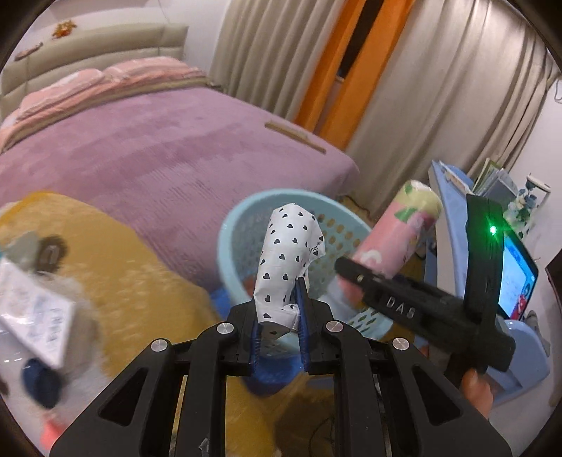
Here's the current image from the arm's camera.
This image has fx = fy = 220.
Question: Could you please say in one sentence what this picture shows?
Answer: A black gripper holds a crumpled white item in front of a light blue basket in a bedroom, while a hand holds a pink and green container nearby.

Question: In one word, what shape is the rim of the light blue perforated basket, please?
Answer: Round

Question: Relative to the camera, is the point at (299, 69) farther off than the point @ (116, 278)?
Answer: Yes

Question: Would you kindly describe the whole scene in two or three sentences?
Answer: The photo shows a bedroom with a bed under a purple cover, light curtains and an orange-brown wooden strip between them. In the foreground, a black gripper holds a crumpled white item near a light blue perforated basket, and a hand holds a pink and green container beside it. On the left is a surface with a yellowish patterned cover and several small items, and on the right is a blue surface with more objects.

